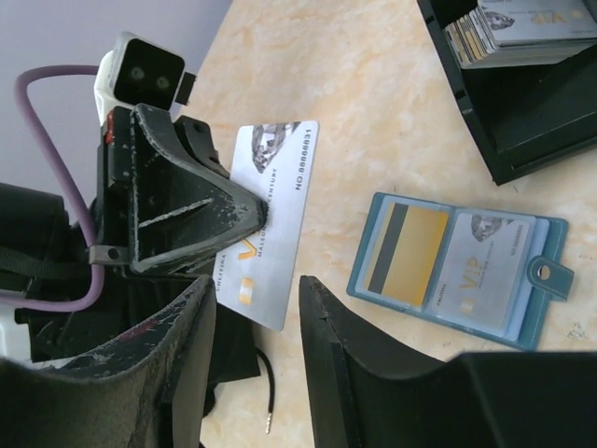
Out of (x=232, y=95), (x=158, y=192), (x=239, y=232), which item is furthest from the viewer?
(x=232, y=95)

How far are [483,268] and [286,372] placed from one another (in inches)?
8.44

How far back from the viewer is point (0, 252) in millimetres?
238

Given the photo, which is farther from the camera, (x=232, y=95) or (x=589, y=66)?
(x=232, y=95)

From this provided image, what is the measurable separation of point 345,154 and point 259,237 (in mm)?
308

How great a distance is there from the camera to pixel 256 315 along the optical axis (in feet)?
0.560

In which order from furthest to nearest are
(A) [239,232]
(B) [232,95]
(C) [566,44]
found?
(B) [232,95], (C) [566,44], (A) [239,232]

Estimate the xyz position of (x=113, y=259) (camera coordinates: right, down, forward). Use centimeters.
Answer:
(-9.8, 1.9, 20.6)

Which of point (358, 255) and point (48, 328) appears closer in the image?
point (48, 328)

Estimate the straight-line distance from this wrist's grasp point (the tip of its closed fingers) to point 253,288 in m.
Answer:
0.027

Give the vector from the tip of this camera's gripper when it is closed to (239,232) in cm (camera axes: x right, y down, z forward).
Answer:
(-1.2, -1.8, 2.9)

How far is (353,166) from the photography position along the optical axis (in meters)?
0.451

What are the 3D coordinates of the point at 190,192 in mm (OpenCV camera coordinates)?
(-56, -16, 205)

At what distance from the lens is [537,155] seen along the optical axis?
310 millimetres

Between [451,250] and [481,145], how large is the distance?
8.8 cm

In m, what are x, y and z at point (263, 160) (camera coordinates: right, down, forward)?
(-0.016, -0.029, 0.181)

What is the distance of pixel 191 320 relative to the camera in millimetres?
99

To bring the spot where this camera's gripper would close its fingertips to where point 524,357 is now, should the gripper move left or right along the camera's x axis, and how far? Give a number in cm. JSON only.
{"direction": "right", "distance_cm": 3.4}

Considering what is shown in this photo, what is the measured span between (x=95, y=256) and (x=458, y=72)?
11.46 inches

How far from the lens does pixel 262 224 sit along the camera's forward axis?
0.172 meters

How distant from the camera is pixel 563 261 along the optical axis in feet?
1.011

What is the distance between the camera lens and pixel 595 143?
0.295m

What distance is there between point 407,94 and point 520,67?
106 millimetres

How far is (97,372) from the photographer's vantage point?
61 mm

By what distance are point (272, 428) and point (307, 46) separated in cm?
48.7

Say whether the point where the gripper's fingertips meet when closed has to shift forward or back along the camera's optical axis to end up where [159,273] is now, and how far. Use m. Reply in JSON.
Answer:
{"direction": "forward", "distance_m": 0.067}

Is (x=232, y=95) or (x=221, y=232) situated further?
(x=232, y=95)
